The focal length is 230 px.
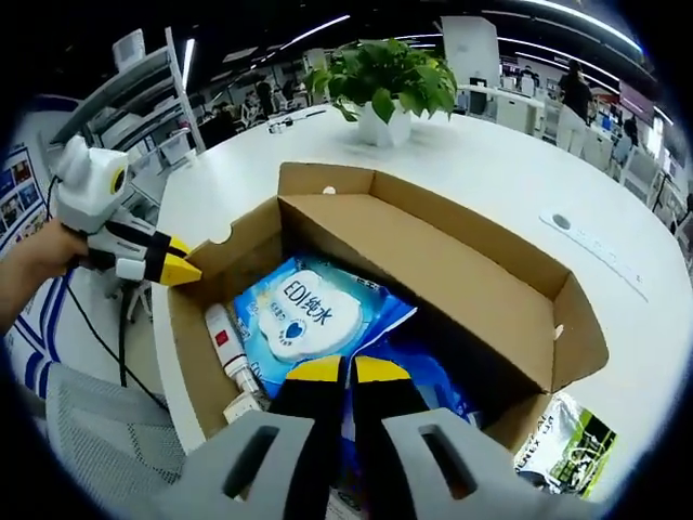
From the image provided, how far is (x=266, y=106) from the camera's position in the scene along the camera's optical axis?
4438 mm

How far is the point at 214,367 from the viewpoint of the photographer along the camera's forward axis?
0.520ft

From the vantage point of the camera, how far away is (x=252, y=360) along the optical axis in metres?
0.149

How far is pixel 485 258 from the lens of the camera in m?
0.217

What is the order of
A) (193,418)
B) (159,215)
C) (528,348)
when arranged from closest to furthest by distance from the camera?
(528,348) < (193,418) < (159,215)

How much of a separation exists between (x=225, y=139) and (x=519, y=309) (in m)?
2.835

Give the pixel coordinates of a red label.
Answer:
(225, 338)

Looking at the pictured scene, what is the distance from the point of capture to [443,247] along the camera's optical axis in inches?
8.28

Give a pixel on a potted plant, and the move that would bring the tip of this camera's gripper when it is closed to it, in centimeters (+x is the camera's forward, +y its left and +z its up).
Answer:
(384, 81), offset (25.2, -6.9, 42.8)

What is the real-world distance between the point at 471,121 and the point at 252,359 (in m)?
0.961

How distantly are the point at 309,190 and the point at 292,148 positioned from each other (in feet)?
1.585

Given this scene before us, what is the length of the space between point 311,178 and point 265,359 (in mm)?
204

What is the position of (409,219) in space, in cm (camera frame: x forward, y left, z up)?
(26.9, -7.6, 4.5)

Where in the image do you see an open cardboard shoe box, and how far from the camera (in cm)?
[433,265], 16.6 cm

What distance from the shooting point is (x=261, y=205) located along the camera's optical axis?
232 millimetres

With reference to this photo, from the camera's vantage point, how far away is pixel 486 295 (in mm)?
143

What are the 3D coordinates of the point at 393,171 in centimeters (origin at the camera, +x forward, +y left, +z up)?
(42.6, -9.1, 16.7)

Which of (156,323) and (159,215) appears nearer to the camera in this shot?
(156,323)

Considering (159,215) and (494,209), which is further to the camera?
(159,215)

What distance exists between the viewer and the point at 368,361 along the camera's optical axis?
0.323 feet

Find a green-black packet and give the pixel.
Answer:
(569, 444)
